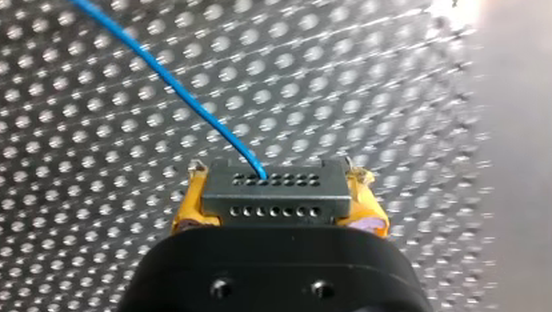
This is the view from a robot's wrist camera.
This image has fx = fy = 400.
Compute the depth of point (527,103) in camera coordinates. Use mm. Number only.
=> 293
Along the camera's optical axis, how much farther is point (416,182) than point (248,207) (mm)? Number only.
=> 207
From the viewpoint of this shot, is point (460,183) under 500 millimetres away?
=> yes
How much distance lies between point (256,79) and point (248,207), point to point (mm)? Number only.
=> 190
